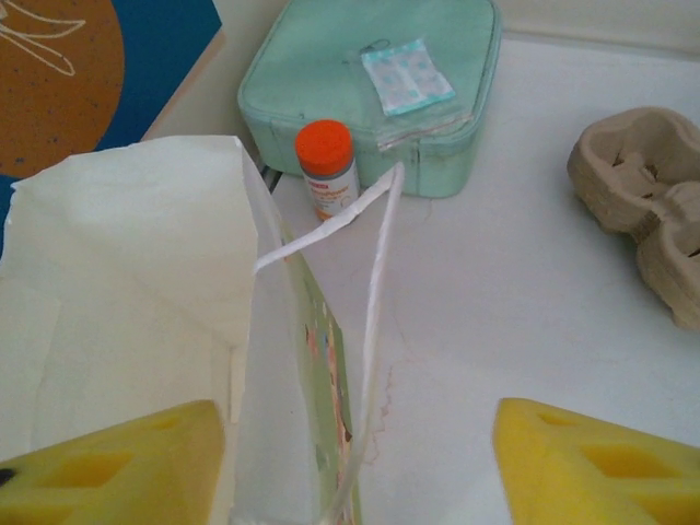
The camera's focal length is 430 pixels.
[INFO] pixel (409,328) camera range: 41.1 cm
[INFO] pixel (665,49)–pixel (583,196) distance: 32.4 cm
[INFO] camera-to-pixel (534,62) distance: 54.9 cm
[INFO] more distant: pixel (583,196) or pixel (365,188): pixel (365,188)
[INFO] pixel (665,49) z distance from camera: 55.1 cm
[INFO] camera distance pixel (583,277) minus pixel (550,456): 34.3 cm
[INFO] Distance (pixel (583,277), pixel (550,456)): 39.3 cm
[INFO] direct distance pixel (409,328)–pixel (365,188): 16.7 cm
